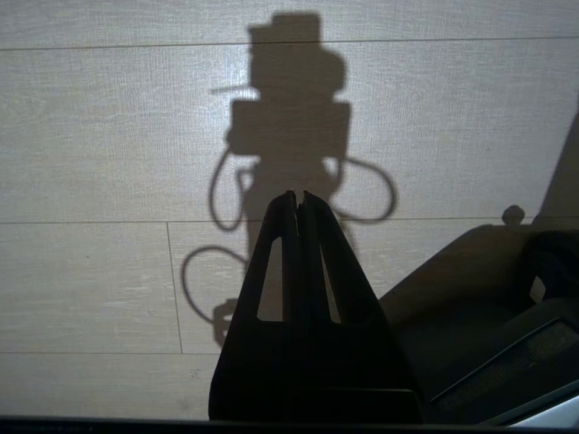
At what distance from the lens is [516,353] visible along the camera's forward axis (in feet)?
1.02

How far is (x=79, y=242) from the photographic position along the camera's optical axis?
0.47 m

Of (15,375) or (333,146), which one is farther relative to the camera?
(15,375)

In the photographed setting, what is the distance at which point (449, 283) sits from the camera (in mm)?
509

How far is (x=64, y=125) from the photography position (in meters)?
0.42

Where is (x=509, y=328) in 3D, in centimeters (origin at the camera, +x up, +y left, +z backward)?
(-9.1, -17.9, -33.0)

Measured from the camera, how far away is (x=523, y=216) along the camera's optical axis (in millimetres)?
484

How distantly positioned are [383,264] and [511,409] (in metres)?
0.23

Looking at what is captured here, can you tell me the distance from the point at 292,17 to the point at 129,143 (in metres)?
0.22

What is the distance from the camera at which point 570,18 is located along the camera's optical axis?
41.3cm

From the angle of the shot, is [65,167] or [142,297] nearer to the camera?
[65,167]

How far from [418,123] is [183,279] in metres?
0.33

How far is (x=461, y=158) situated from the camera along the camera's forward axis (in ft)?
1.50

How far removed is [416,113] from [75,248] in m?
0.43

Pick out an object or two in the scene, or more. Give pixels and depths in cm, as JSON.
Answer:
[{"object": "floor", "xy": [26, 150], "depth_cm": 43.1}]

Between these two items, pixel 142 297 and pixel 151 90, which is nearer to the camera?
pixel 151 90

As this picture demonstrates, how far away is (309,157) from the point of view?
44.7cm

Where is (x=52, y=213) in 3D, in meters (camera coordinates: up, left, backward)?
(0.004, 0.288, -0.456)
